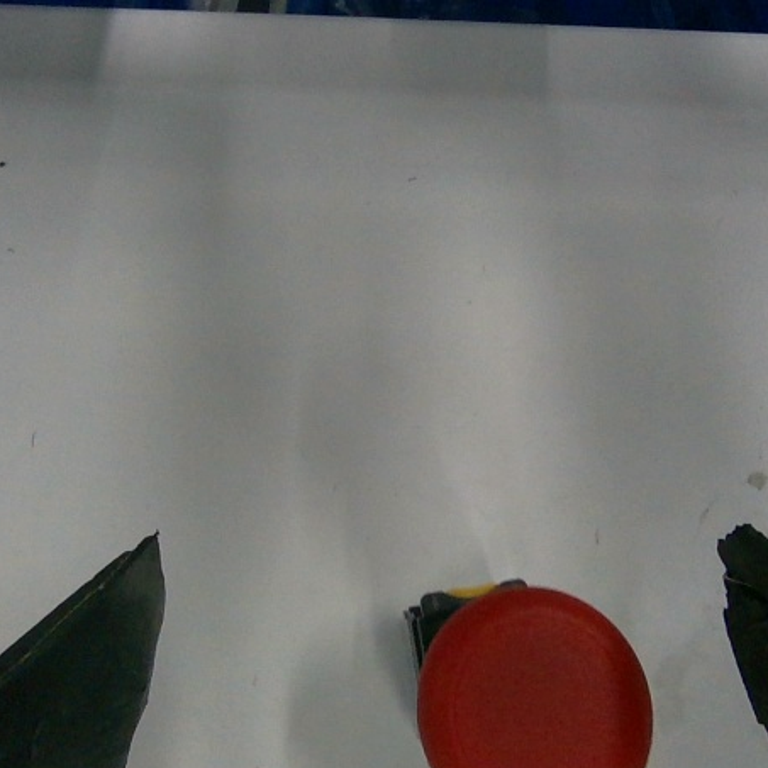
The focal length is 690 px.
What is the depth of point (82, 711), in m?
0.081
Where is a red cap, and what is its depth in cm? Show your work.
Pixel: (533, 699)
Edge pixels: (418, 712), (649, 686)
Apparent size = sqrt((649 - 418)**2 + (712 - 686)**2) = 232 px
True size ~ 3.7 cm
Depth = focal length * true size / apparent size = 690 * 3.7 / 232 = 11.0 cm
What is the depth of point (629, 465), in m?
0.196
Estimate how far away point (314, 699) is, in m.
0.174
